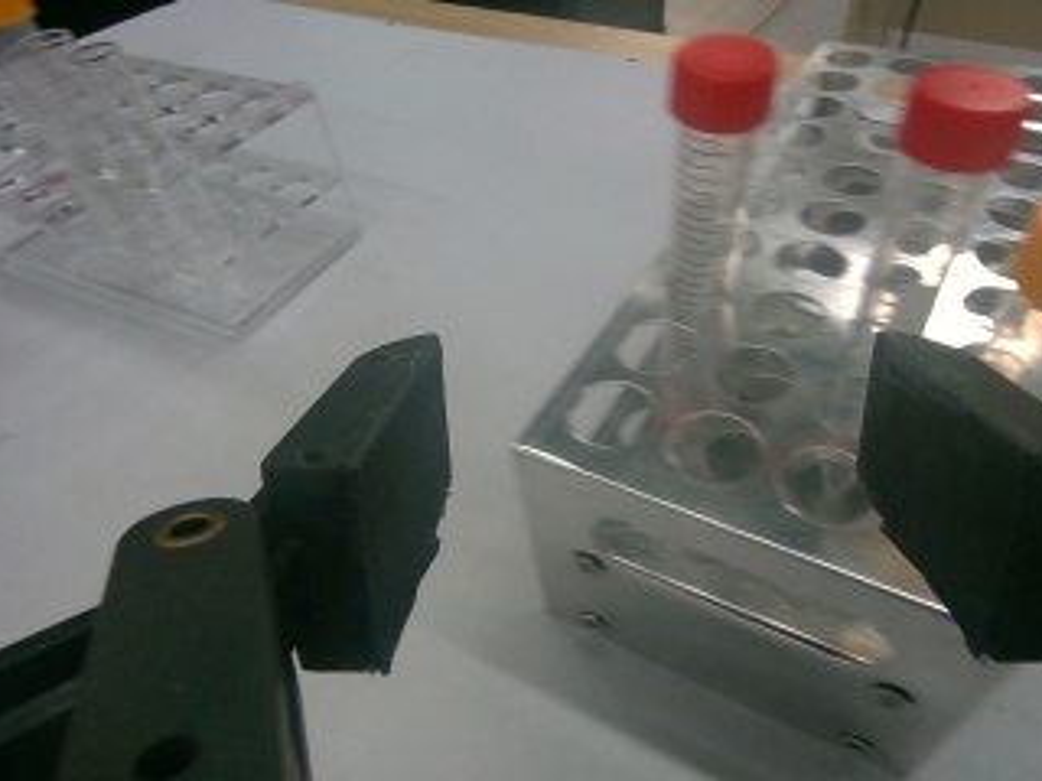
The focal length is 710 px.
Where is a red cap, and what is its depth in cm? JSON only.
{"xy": [724, 63], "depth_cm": 13.2}
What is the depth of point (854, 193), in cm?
21.2
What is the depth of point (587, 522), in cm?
15.6
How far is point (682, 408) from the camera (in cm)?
15.5
